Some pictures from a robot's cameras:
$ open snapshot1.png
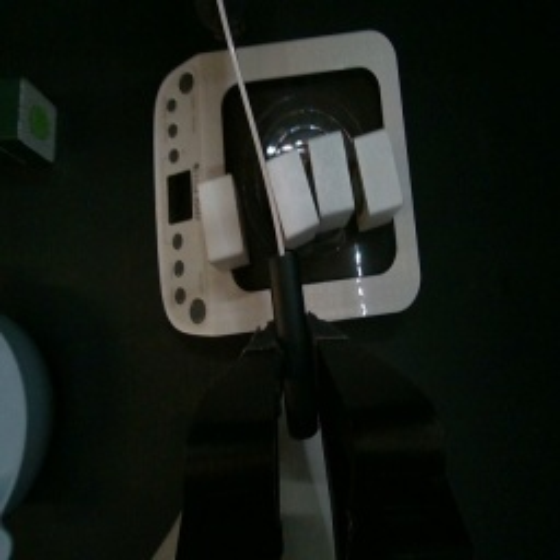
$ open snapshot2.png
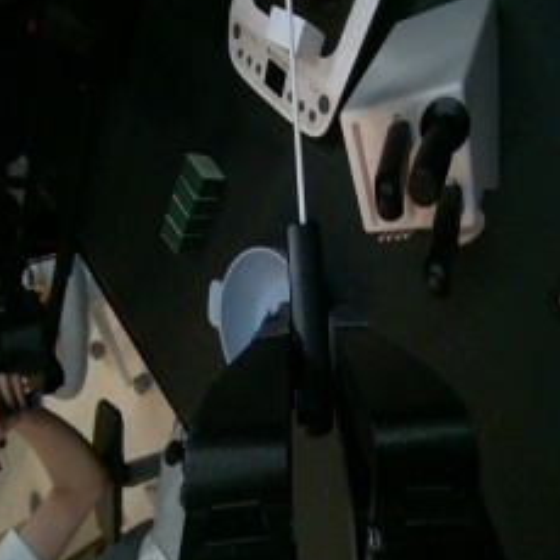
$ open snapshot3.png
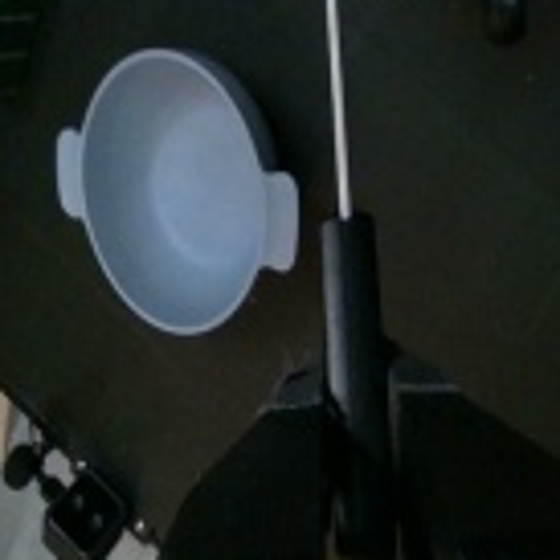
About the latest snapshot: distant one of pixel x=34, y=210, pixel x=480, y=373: pixel x=34, y=210
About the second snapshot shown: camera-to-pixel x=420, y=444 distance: 2.8 inches
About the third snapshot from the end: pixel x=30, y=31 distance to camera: 13.1 inches
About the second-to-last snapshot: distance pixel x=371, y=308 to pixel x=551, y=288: 6.1 inches
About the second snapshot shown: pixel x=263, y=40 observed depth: 15.5 inches
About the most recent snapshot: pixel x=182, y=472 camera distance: 19.5 inches
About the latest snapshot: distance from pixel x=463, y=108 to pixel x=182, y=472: 11.5 inches
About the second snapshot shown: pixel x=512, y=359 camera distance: 12.3 inches
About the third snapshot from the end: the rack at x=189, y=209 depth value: 11.1 inches
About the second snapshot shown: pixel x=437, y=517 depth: 2.7 inches
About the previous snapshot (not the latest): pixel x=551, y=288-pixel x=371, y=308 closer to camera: pixel x=551, y=288
